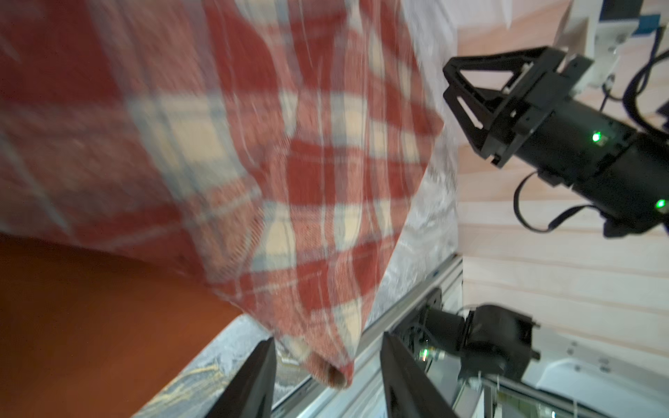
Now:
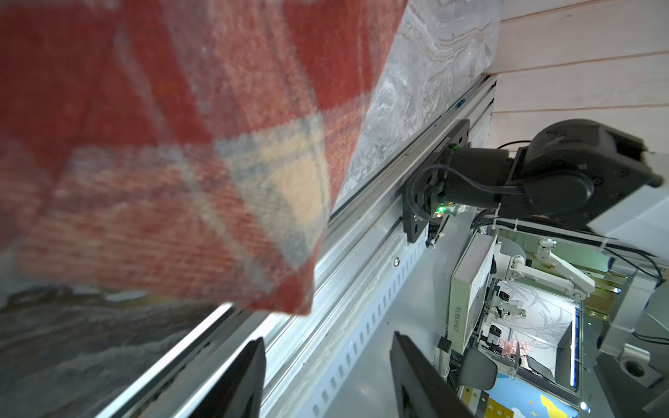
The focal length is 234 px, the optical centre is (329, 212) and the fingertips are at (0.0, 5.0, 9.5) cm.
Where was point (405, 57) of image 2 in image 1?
[395, 259]
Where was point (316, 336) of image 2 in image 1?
out of view
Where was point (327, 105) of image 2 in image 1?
[363, 293]
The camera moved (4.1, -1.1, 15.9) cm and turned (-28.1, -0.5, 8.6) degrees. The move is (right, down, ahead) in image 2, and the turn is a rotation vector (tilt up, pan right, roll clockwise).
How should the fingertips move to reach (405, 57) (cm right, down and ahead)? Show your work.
Same point in image 1: (395, 259)
Lens distortion: small, but non-square pixels can throw off triangulation
Depth ≈ 17.7 cm
Right of the camera ≈ 5.8 cm
Down from the camera ≈ -11.0 cm
Offset = (right, down, depth) − fingertips = (5.8, -11.0, 17.7) − (0.0, 5.0, 9.5) = (5.8, -16.0, 8.2) cm
If I closed now, would that point be between the fingertips? no
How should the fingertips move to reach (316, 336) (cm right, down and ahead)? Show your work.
Same point in image 1: out of view, so can't triangulate
Depth ≈ 16.2 cm
Right of the camera ≈ -0.8 cm
Down from the camera ≈ 8.0 cm
Offset = (right, down, depth) − fingertips = (-0.8, 8.0, 16.2) − (0.0, 5.0, 9.5) = (-0.8, 3.0, 6.7) cm
If I closed now, would that point be between the fingertips? no
